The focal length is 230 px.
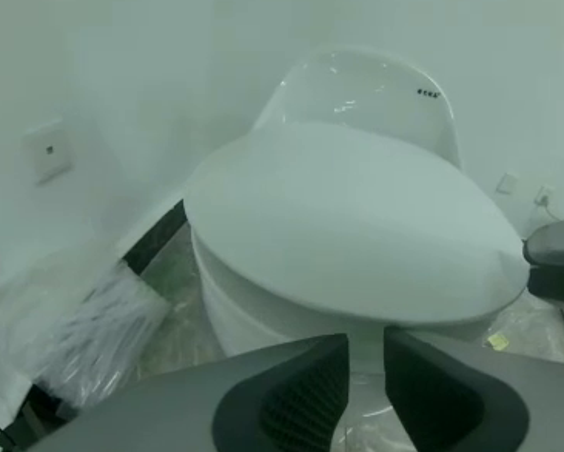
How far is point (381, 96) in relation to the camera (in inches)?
15.57

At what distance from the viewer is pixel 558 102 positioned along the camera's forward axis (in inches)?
14.90

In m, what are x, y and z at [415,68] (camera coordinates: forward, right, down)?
(0.362, 0.248, -0.329)

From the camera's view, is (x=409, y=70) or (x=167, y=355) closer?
(x=409, y=70)

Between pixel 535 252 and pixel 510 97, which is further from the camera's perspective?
pixel 510 97

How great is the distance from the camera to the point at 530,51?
1.145 feet

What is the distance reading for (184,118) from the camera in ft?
2.395

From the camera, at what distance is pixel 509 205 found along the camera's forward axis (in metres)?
0.667

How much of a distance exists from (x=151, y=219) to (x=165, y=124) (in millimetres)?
273

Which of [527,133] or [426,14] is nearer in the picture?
[426,14]

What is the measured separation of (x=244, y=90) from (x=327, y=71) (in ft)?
1.420

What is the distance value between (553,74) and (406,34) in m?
0.571

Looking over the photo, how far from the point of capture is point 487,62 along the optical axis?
43.9cm

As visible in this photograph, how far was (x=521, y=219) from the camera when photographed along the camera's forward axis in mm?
676

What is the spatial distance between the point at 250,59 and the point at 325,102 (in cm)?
44.1

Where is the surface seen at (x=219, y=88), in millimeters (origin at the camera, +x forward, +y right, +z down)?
(763, -237, -463)

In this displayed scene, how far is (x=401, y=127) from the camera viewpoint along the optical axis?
0.399 meters
